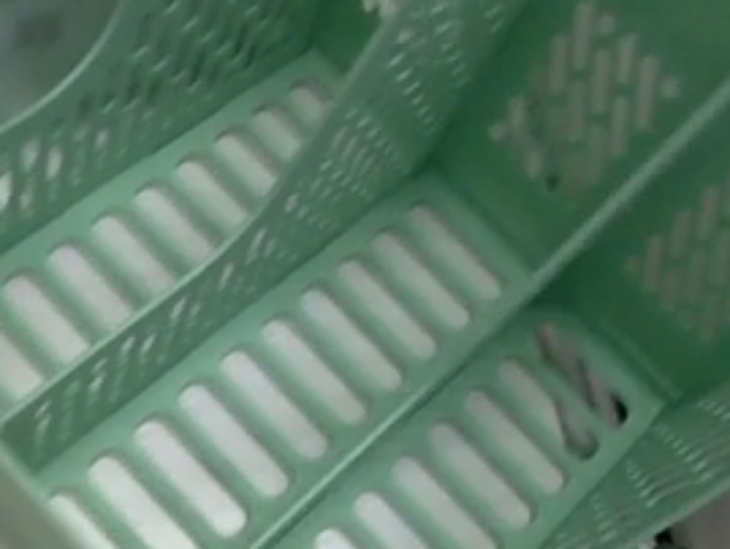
Q: What's the range from the camera to the surface at (x=625, y=88), in millimetres? No need to be exact. Just the number.
A: 403
Q: Roughly how far is the surface at (x=245, y=487) from the surface at (x=90, y=471) in the actual scene, in millimetres? No need to be exact. Just the number.
A: 60
Q: Work out how far the surface at (x=120, y=436) is from the surface at (x=685, y=335). Measure in millimetres. No need to be exact. Just the number.
A: 233
Q: Compute the depth of the surface at (x=120, y=436) in camera coordinates. Measure in millimetres. No need to be exact. Just the number.
A: 400
Q: how far apart the surface at (x=394, y=270) and the surface at (x=625, y=88)
Measure in millimetres. No need to be exact. Just the number.
A: 125
